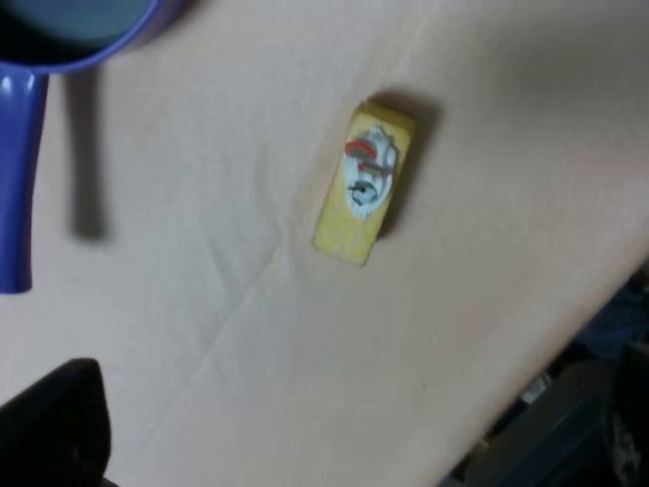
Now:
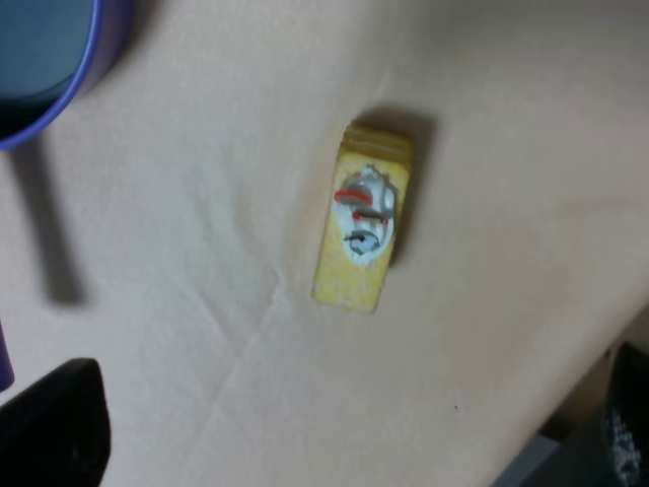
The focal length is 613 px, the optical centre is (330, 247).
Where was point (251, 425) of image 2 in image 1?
[235, 381]
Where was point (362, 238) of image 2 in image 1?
[363, 190]
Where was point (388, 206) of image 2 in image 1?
[390, 163]
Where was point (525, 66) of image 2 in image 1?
[519, 69]
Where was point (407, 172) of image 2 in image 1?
[409, 138]
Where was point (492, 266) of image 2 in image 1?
[473, 248]
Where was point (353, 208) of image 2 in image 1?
[359, 160]
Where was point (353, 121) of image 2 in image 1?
[368, 98]
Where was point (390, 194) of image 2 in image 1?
[393, 153]
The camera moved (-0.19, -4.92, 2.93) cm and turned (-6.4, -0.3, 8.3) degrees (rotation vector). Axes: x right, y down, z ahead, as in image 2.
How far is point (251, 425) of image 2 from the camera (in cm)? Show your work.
In image 1: (235, 381)
Lens distortion: small
With the camera's turn undone = (235, 381) rotated by (6.4, 0.3, -8.3) degrees = (255, 323)
Shift in y = 323 - 425 = -102 px
Pixels from centre = 323 - 247 = 76 px
Depth = (focal length * move down - pixels from centre * move ahead) / shift = (613 * (-4.92) - 76 * 2.93) / (-102) = (-3015.96 - 222.68) / (-102) = -3238.64 / (-102) = 31.8 cm
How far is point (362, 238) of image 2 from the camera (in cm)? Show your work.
In image 1: (363, 190)
Lens distortion: small
With the camera's turn undone = (363, 190) rotated by (6.4, 0.3, -8.3) degrees = (353, 116)
Shift in y = 116 - 238 = -122 px
Pixels from centre = 116 - 247 = -131 px
Depth = (focal length * move down - pixels from centre * move ahead) / shift = (613 * (-4.92) - (-131) * 2.93) / (-122) = (-3015.96 - (-383.83)) / (-122) = -2632.13 / (-122) = 21.6 cm
